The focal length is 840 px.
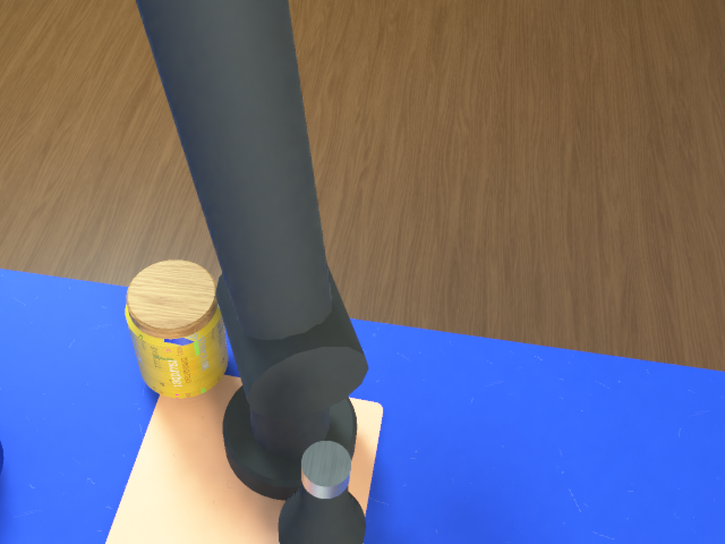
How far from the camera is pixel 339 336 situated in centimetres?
58.0

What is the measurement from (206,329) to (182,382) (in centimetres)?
6.8

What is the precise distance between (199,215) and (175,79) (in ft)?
4.702

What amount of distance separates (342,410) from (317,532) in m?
0.214

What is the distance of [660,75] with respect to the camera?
7.267ft

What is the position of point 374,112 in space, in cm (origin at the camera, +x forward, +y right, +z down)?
(205.2, 2.8, -38.8)

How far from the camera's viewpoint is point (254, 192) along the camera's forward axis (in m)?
0.452

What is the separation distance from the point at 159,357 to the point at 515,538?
34.4cm

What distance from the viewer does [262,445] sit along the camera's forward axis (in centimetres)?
71.6

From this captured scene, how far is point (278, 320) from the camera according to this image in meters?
0.551

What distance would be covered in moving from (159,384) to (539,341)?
1.042 meters

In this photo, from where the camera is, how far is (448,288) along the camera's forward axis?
172.6cm

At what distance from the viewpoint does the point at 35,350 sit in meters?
0.807

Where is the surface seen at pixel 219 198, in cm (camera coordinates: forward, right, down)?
(45.9, -7.9, -4.0)

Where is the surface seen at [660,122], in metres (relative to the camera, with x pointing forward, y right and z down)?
(2.095, 0.736, -0.368)

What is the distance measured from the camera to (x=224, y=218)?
1.551ft

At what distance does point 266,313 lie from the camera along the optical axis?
1.794ft

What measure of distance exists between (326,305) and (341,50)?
5.667 feet
